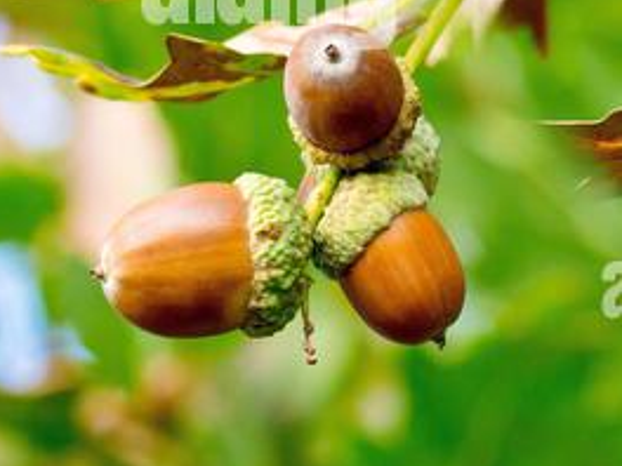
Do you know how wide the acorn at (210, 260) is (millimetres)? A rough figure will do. About 19 millimetres
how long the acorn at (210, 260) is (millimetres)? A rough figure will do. About 27 millimetres
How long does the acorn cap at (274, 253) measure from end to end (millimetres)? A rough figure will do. About 19 millimetres
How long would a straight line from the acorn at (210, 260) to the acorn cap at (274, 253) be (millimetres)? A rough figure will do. About 9 millimetres
